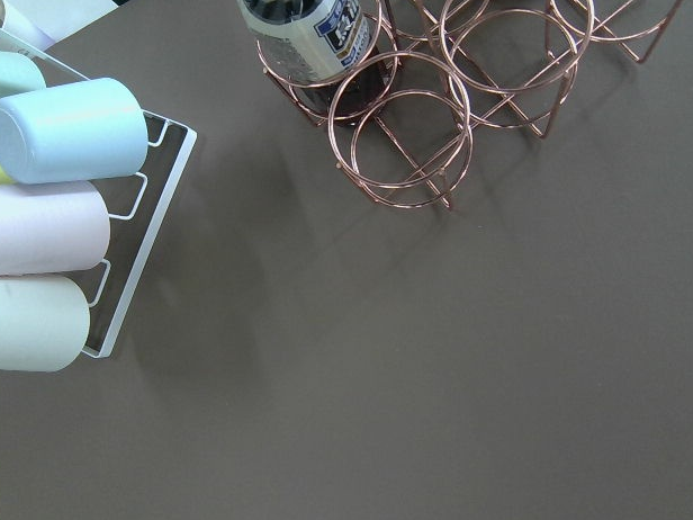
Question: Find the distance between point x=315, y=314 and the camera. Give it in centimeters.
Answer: Around 44.3 centimeters.

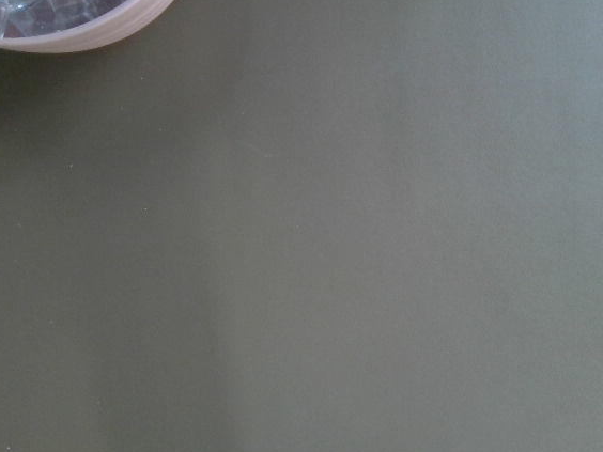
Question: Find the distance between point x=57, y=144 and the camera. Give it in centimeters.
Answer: Around 33.9 centimeters.

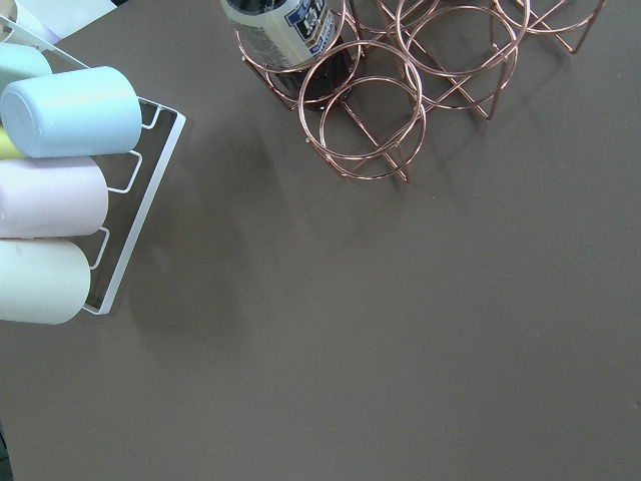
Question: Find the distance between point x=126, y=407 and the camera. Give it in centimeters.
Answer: Around 47.9 centimeters.

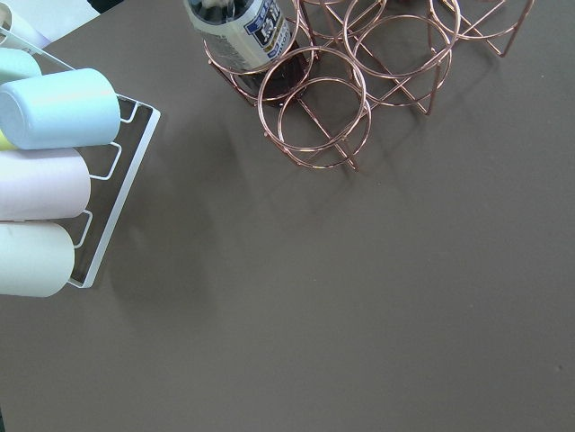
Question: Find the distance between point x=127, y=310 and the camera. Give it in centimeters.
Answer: Around 48.4 centimeters.

